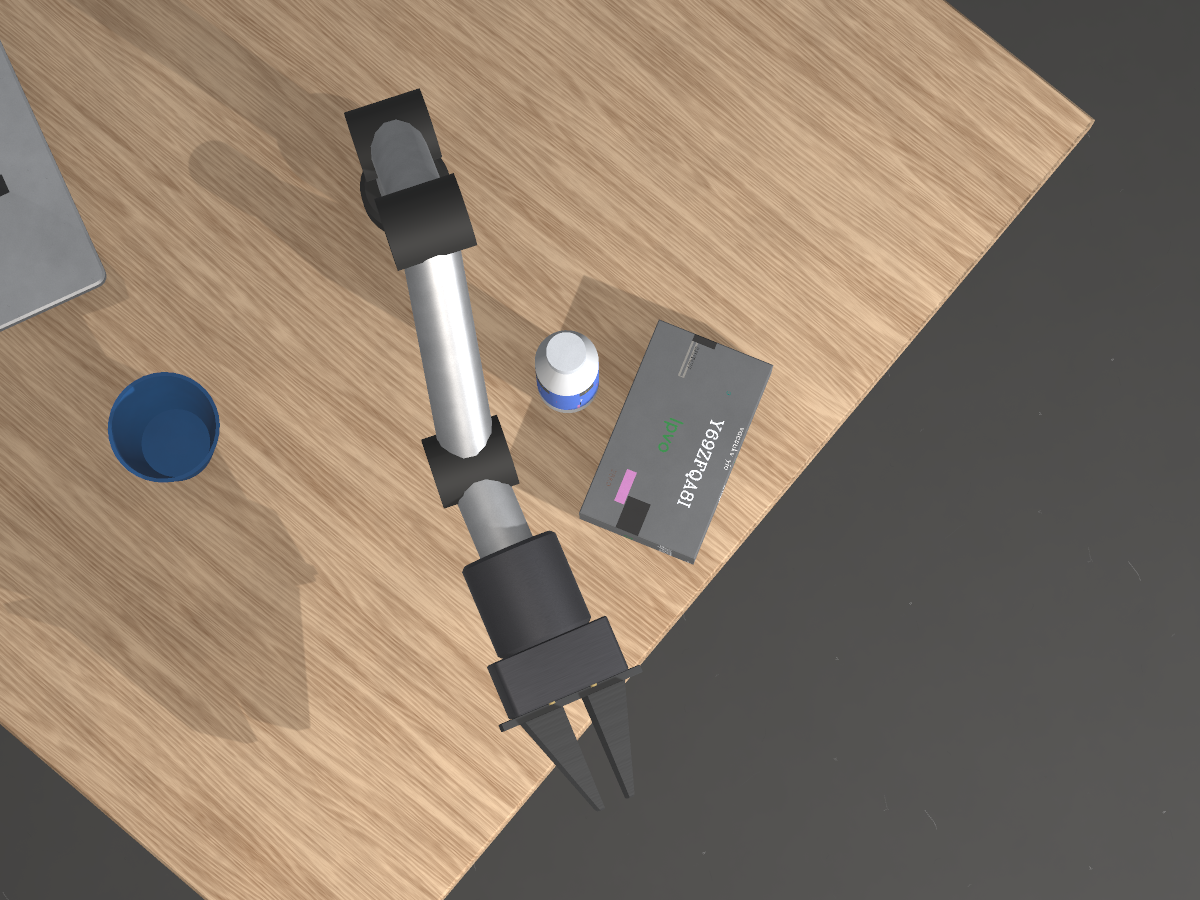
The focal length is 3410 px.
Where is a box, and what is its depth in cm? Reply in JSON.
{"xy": [675, 442], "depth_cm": 264.8}
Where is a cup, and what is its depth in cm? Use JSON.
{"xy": [164, 427], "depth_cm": 268.3}
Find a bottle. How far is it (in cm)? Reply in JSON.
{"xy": [567, 371], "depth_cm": 256.4}
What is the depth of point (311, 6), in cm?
274.2
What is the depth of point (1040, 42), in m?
3.437
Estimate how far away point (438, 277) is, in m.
2.413
